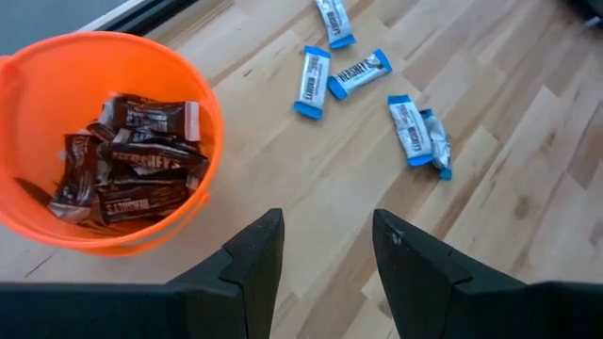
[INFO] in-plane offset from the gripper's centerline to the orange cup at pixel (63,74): 0.19 m left; 0.05 m up
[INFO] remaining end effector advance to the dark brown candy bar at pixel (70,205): 0.10 m
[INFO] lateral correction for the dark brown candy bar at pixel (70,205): left
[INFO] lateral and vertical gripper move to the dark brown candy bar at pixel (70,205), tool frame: 0.18 m left; 0.04 m down
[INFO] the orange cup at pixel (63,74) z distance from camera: 0.22 m
